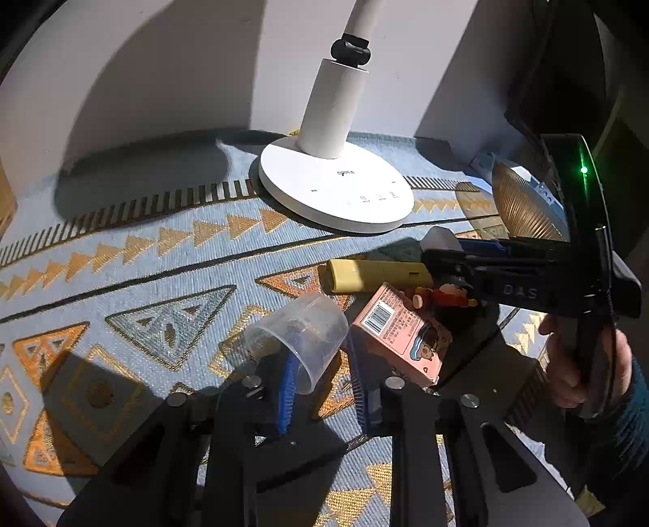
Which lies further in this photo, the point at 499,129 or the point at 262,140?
the point at 499,129

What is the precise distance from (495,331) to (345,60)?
10.77 inches

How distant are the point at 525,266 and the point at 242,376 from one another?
0.17 metres

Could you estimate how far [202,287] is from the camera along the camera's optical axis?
136 millimetres

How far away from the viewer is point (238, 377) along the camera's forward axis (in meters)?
0.11

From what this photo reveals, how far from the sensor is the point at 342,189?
0.21m

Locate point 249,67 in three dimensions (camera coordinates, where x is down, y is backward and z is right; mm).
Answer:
(-209, -185, -74)

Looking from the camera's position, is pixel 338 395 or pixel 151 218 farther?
pixel 151 218

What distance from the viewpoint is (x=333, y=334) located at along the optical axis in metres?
0.11

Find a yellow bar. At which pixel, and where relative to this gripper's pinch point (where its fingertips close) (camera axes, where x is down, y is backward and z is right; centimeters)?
(377, 276), offset (-3.1, -3.0, 3.7)

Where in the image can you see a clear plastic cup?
[300,336]

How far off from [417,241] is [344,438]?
0.18 m

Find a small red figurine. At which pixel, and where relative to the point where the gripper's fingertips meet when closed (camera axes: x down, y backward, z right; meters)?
(446, 295), offset (-0.019, -0.009, 0.077)

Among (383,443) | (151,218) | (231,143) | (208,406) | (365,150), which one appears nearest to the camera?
(208,406)

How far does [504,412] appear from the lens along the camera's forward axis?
127 millimetres

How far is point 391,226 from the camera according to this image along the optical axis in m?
0.20

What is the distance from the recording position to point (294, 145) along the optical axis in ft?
0.78

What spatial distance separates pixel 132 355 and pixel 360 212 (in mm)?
185

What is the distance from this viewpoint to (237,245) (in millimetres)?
162

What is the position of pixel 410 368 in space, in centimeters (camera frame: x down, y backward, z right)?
(5.1, -11.7, 4.7)

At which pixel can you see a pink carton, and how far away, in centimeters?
[401, 336], 12.6 centimeters

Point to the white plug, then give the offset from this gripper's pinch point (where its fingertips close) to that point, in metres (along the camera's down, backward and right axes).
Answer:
(439, 239), offset (-0.060, -0.057, 0.098)
